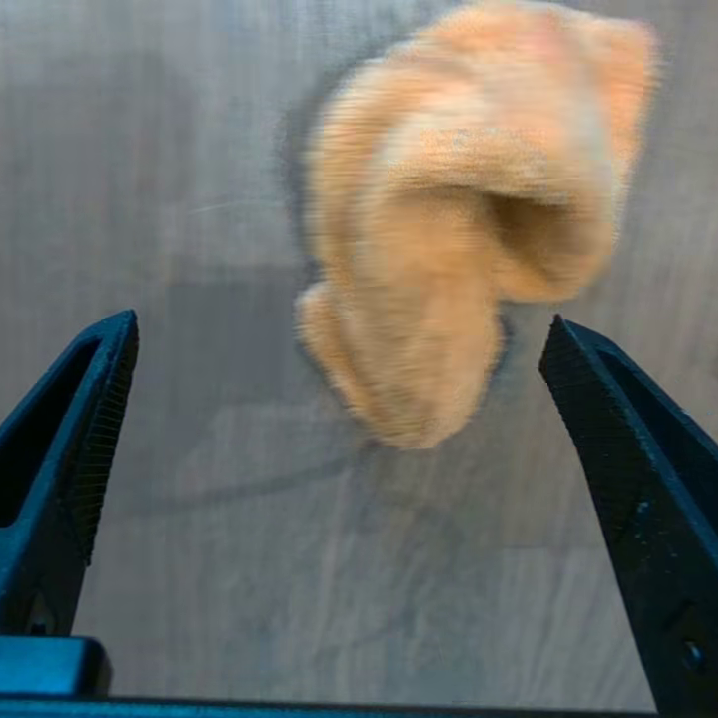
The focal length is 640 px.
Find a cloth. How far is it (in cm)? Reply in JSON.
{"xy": [461, 219], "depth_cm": 18.5}
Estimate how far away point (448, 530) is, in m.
0.273
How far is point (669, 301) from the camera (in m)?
0.243
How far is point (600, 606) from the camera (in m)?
0.293
